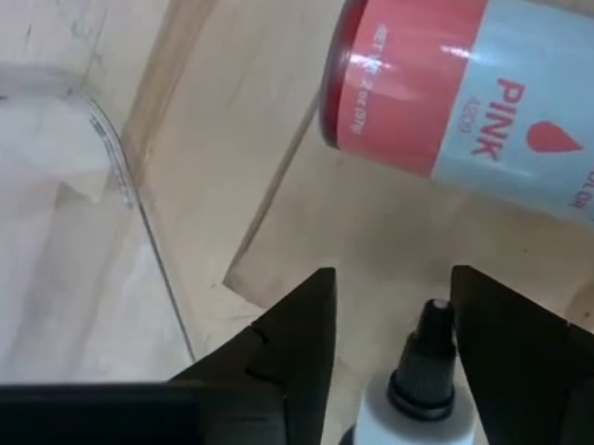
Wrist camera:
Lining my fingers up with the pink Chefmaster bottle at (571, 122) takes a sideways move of 0.9 in right.
